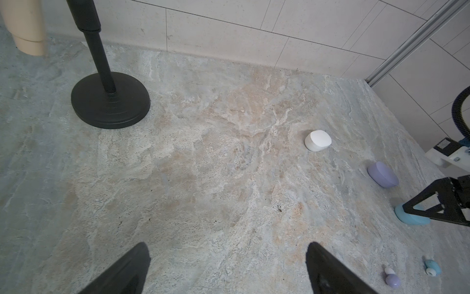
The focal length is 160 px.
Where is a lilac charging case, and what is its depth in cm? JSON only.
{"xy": [381, 173], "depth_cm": 36.7}
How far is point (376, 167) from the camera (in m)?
0.372
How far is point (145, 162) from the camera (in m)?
0.256
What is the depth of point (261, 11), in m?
0.407
